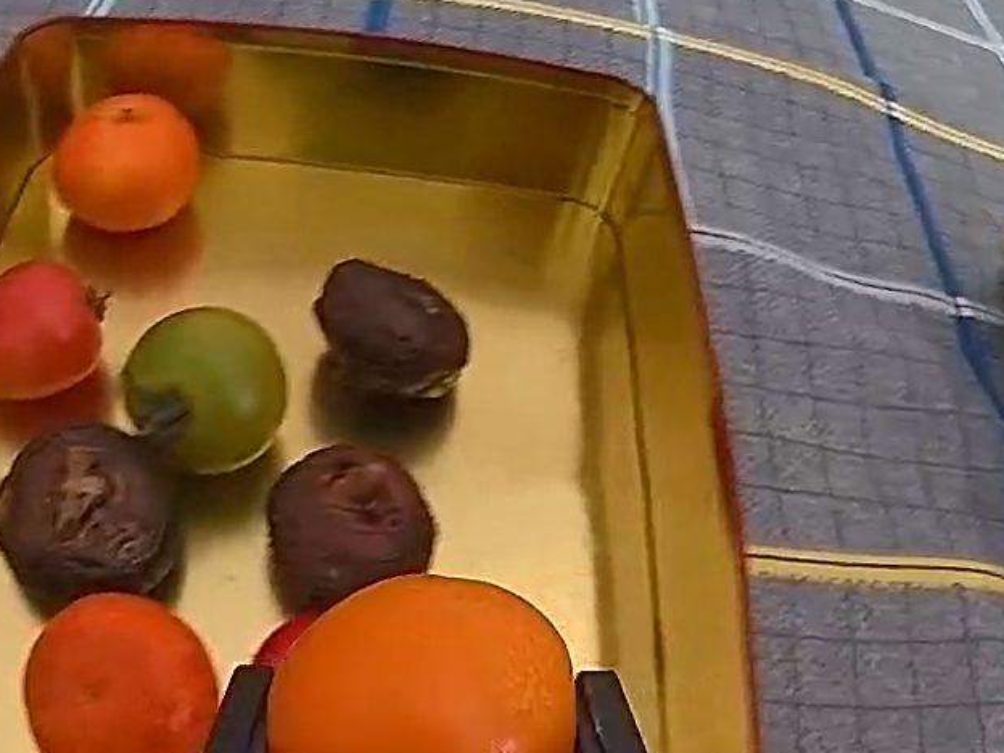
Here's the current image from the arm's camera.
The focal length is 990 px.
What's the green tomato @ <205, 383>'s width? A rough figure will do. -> 4 cm
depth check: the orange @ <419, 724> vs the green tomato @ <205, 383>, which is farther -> the green tomato
